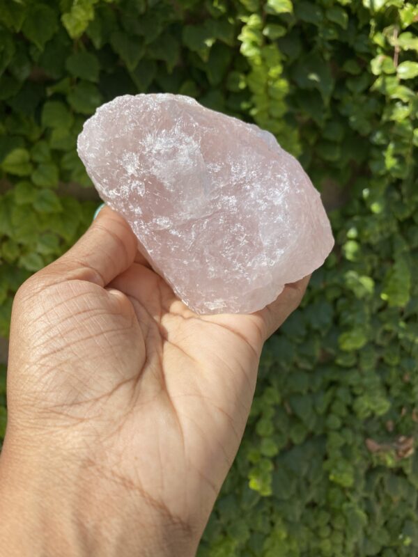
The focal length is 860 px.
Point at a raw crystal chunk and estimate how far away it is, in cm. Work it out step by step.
Location: (205, 198)
Edges: (97, 113), (304, 276)
Span in pixels = sqrt((304 - 97)^2 + (276 - 113)^2) = 263 px
Actual span: about 10.2 cm
Distance = focal length * actual span / span in pixels = 860 * 10.2 / 263 = 33.4 cm
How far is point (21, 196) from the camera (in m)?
0.402
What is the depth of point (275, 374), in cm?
47.7
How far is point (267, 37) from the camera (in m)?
0.432
